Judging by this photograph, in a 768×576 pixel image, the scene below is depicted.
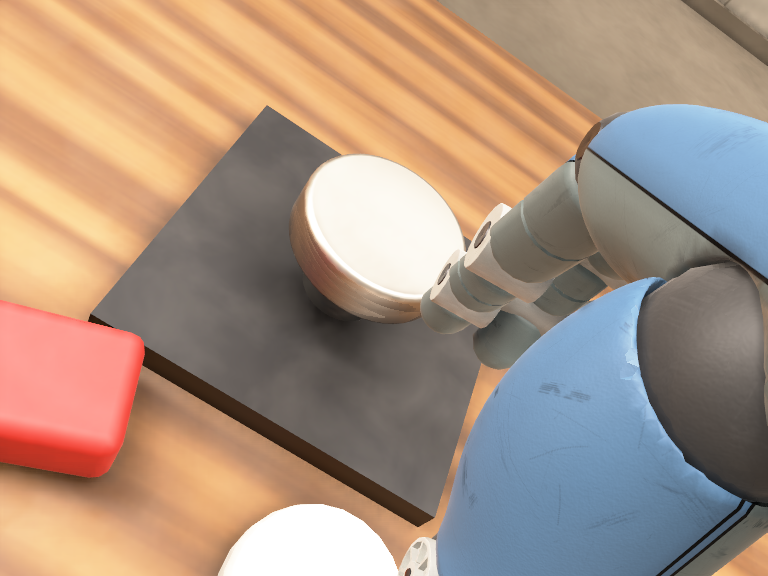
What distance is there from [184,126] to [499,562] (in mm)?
394

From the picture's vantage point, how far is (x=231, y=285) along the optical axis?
1.287ft

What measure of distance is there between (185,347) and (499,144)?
35.8cm

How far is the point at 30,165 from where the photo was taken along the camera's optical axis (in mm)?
395

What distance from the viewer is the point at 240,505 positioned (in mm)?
349

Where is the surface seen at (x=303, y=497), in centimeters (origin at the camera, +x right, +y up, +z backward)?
(-4.1, -10.6, -36.7)

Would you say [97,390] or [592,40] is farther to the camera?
[592,40]

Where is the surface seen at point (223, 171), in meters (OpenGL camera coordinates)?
(-0.096, 0.070, -0.433)

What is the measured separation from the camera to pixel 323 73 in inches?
21.91

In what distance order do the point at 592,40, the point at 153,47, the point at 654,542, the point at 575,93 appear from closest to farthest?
the point at 654,542 < the point at 153,47 < the point at 575,93 < the point at 592,40

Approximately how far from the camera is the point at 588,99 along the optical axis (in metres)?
2.577

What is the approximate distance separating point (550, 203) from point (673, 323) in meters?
0.105

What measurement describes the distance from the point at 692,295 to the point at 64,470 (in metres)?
0.283

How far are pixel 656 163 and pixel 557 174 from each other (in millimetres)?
61

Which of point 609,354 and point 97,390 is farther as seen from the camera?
point 97,390

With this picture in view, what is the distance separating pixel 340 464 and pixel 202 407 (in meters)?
0.076

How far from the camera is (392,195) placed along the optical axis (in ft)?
1.286

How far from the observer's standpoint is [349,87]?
562mm

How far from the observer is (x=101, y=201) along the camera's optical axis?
1.324 feet

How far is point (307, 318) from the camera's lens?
0.404 m

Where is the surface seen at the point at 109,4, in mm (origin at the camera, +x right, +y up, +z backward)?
(-185, 191, -488)

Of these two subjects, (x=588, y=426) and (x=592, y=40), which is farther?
(x=592, y=40)

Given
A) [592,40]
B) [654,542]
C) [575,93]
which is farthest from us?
[592,40]
